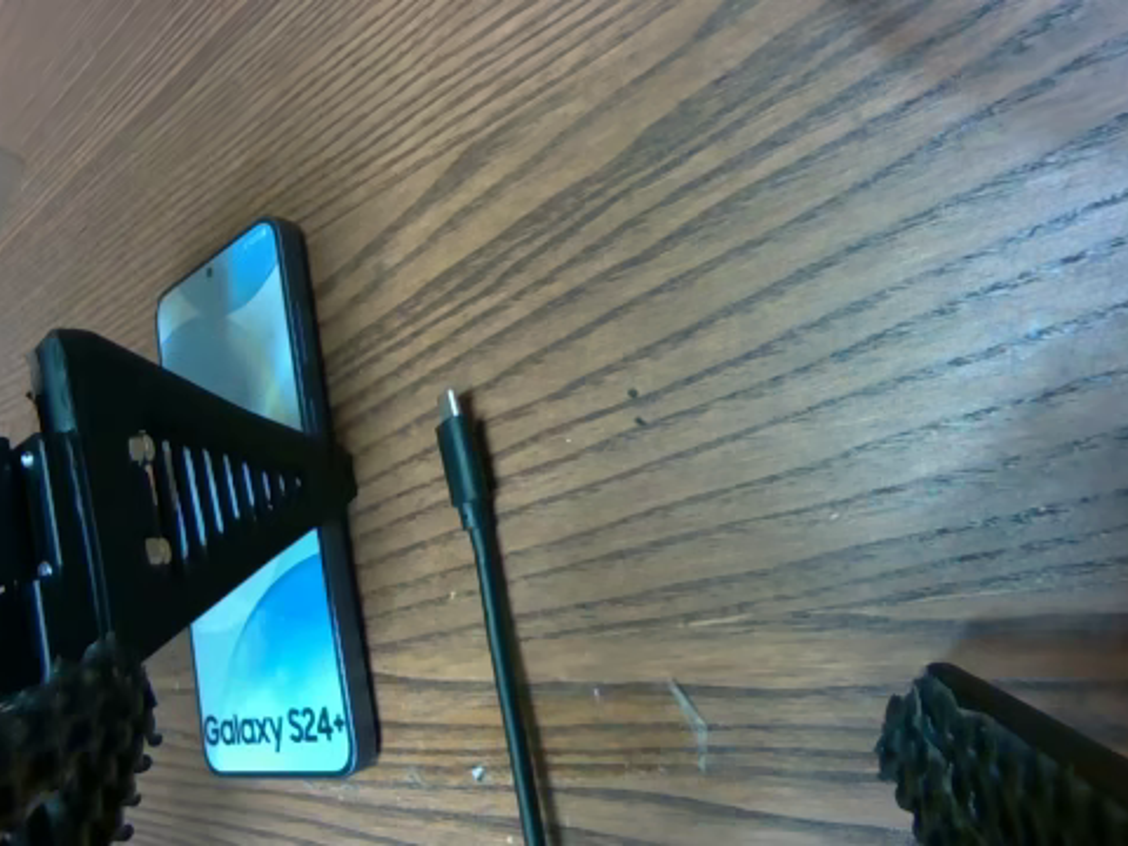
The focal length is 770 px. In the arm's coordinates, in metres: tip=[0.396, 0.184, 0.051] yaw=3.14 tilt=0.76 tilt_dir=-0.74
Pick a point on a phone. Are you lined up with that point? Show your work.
Phone: pixel (278, 638)
Where the gripper would land, going straight down: (725, 616)
Error right in the image ≈ -0.128 m
Error up in the image ≈ -0.020 m
Image right, in the arm's axes = (cos(yaw), sin(yaw)) = (cos(3.14), sin(3.14)) = (-1.000, 0.002)
Image up, in the arm's axes = (-sin(yaw), cos(yaw)) = (-0.002, -1.000)
Move = error right · image right + error up · image up = -0.128 · (-1.000, 0.002) + (-0.020) · (-0.002, -1.000) = (0.128, 0.020) m
Goal = tip + move = (0.396, 0.184) + (0.128, 0.020) = (0.524, 0.204) m
Length of the move = √(0.128² + 0.020²) = 0.130 m
Lined up (within 0.02 m)? 0.130 ≥ 0.02, so no
